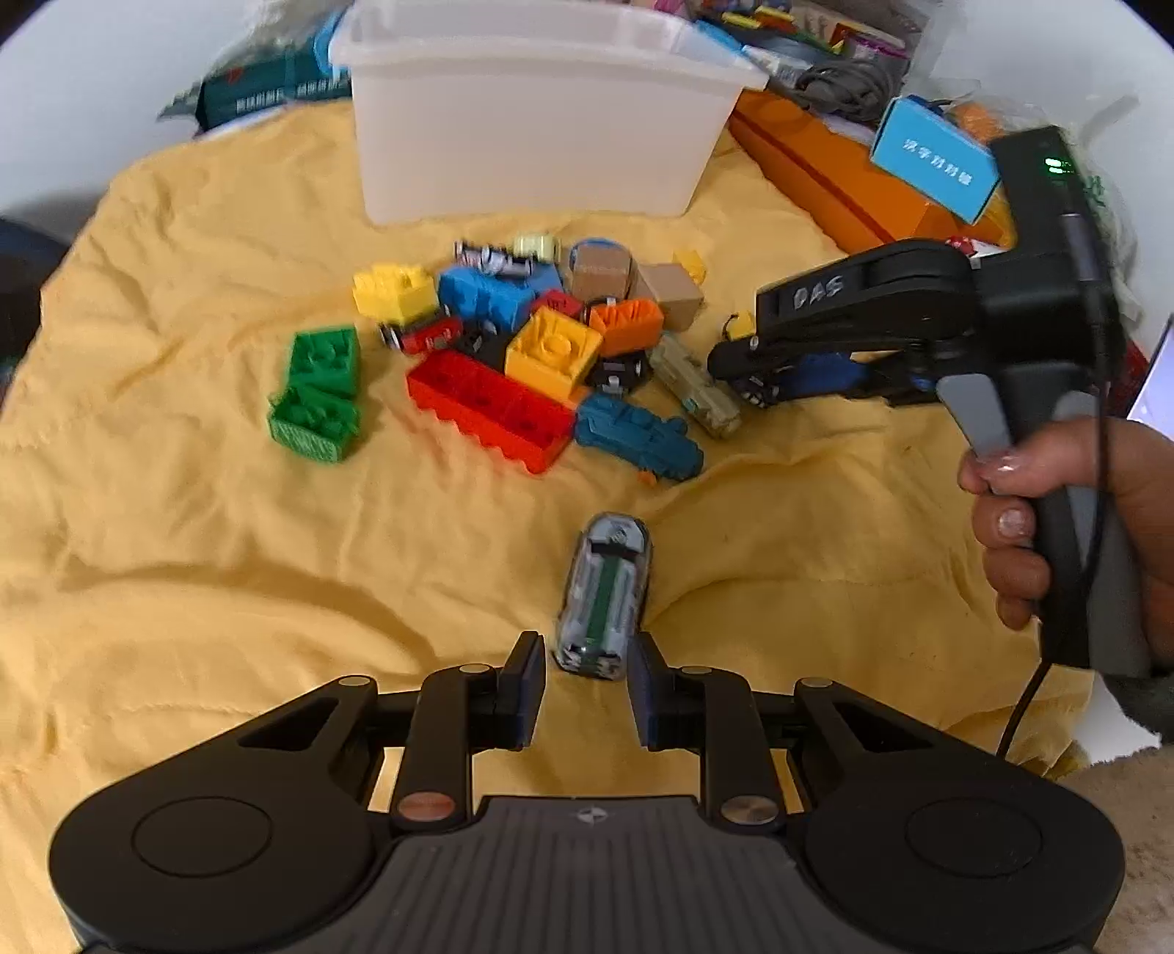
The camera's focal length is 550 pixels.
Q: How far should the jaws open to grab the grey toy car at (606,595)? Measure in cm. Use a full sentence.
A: The width across the grey toy car at (606,595) works out to 2.7 centimetres.
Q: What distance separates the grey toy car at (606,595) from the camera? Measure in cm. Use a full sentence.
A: The grey toy car at (606,595) sits 18.6 centimetres from the camera.
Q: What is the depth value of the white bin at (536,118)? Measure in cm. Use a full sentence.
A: Along the camera's viewing axis, the white bin at (536,118) is 25.7 centimetres out.
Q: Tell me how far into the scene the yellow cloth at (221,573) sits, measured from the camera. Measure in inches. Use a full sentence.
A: Measured from the camera, the yellow cloth at (221,573) is 6.8 inches away.
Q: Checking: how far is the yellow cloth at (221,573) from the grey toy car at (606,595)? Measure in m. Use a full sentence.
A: A straight line from the yellow cloth at (221,573) to the grey toy car at (606,595) would be 0.145 metres long.
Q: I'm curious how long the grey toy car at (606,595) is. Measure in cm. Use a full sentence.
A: Lengthwise, the grey toy car at (606,595) comes in at around 6.1 centimetres.
